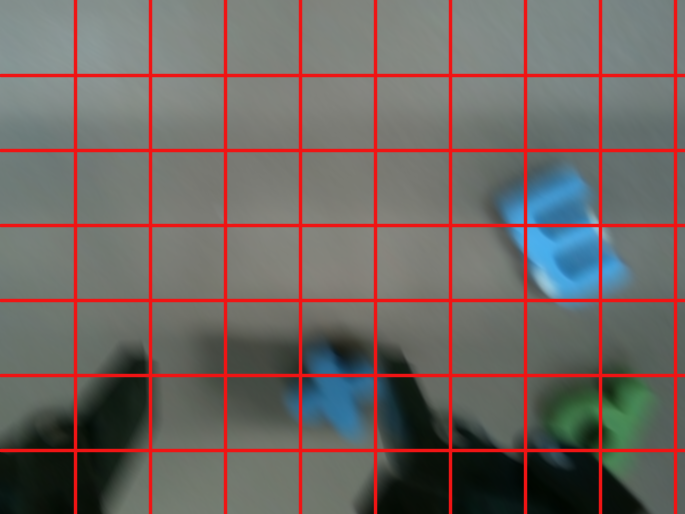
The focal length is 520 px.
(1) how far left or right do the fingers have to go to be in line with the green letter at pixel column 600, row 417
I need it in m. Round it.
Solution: 0.10 metres to the right.
